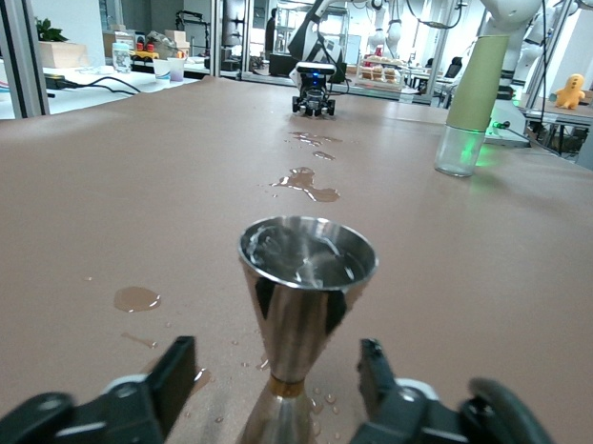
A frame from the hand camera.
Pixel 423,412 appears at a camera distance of 0.10 m.
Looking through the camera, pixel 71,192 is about 0.42 m away.
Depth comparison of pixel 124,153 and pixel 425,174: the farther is pixel 425,174.
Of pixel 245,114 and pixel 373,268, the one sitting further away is pixel 245,114.
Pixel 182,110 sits 0.95 m from the camera.
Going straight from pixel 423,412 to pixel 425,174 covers 0.60 m.
